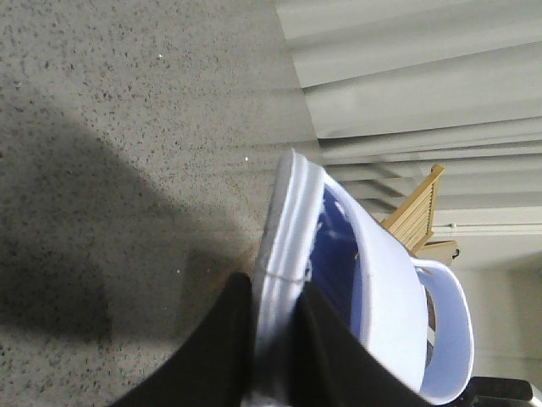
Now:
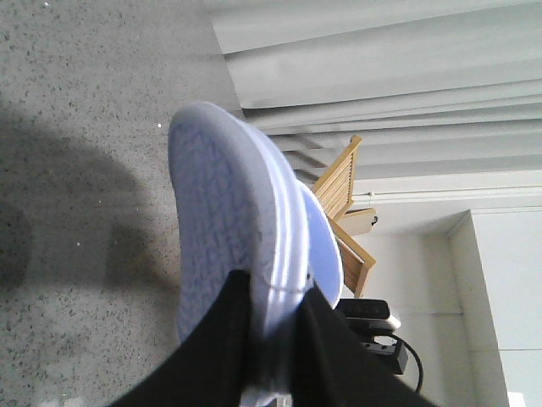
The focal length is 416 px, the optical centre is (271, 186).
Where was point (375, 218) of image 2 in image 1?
[457, 251]
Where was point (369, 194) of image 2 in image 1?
[451, 226]
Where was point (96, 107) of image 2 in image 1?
[196, 144]
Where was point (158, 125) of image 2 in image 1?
[245, 158]
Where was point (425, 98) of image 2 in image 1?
[514, 126]
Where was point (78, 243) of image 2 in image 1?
[178, 270]
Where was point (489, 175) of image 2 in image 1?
out of view
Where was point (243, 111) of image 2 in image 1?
[319, 141]
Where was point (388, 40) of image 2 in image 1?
[473, 68]
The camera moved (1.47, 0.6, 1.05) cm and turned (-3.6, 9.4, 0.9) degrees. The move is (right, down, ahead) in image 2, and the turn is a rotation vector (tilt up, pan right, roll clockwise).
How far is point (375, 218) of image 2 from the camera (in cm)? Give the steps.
Same point in image 1: (457, 251)
Lens distortion: small
Without the rotation = (457, 251) rotated by (3.6, -9.4, -0.9) degrees = (380, 219)
Parallax in x = 380 - 375 = 5 px, too small to triangulate
Depth ~ 167.8 cm
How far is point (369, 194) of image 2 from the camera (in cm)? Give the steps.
Same point in image 1: (451, 226)
Lens distortion: small
Without the rotation = (451, 226) rotated by (3.6, -9.4, -0.9) degrees = (375, 196)
Parallax in x = 375 - 369 = 6 px, too small to triangulate
Depth ~ 143.8 cm
